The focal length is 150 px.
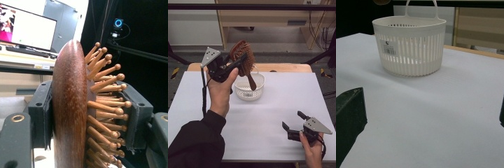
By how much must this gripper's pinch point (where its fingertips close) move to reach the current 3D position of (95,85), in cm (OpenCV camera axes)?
(1.0, -0.6, -0.9)

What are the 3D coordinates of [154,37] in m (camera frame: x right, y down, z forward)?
(0.534, -0.357, 1.220)

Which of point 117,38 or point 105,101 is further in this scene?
point 117,38

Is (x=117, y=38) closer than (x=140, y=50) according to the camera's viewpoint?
No

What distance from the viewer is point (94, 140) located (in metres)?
0.09

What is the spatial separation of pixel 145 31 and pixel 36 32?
1083mm

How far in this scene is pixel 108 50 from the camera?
1502 millimetres

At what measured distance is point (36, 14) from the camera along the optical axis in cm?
155.6

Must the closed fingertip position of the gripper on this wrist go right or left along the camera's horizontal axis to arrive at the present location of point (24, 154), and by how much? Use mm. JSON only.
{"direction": "left", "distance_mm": 18}

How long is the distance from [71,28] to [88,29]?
4002 millimetres

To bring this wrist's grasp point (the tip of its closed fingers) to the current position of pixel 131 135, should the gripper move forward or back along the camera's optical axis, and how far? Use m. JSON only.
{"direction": "back", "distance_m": 0.027}

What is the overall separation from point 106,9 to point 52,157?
122.2 centimetres

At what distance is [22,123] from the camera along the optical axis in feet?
0.22

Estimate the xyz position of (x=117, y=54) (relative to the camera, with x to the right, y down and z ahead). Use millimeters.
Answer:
(308, -273, 1470)

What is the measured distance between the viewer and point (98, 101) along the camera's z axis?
10.2 cm

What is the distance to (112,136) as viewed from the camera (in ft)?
0.28

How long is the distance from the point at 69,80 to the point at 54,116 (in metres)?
0.02

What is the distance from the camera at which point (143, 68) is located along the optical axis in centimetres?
128.4

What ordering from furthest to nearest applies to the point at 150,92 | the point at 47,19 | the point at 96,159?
the point at 47,19 > the point at 150,92 > the point at 96,159

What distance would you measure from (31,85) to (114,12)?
40.06 inches

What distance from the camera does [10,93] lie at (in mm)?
1390

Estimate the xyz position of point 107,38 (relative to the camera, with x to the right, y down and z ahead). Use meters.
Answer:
(0.211, -0.414, 1.421)

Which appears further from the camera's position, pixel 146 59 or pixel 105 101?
pixel 146 59

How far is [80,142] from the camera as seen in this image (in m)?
0.08

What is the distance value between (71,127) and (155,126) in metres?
0.04

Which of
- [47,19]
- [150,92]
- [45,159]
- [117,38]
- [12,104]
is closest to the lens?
[45,159]

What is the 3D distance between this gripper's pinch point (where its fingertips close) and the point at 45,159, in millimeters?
440
